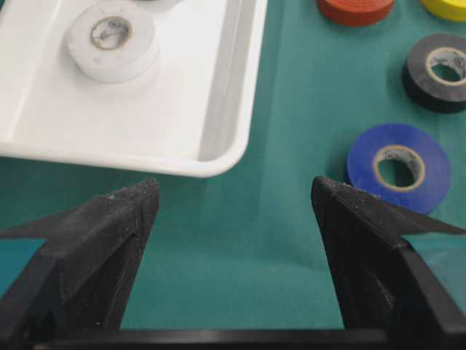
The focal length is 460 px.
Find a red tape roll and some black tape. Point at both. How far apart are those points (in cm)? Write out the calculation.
Red tape roll: at (346, 12), depth ≈ 39.9 cm
Black tape: at (442, 96), depth ≈ 35.7 cm
Gap across the image ≈ 10.1 cm
Depth gap = 39.9 - 35.7 = 4.2 cm
Total distance = sqrt(gap across the image^2 + depth gap^2) = sqrt(10.1^2 + 4.2^2) = 10.9 cm
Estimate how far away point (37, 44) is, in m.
0.416
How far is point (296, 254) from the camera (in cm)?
33.3
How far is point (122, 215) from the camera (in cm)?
12.5
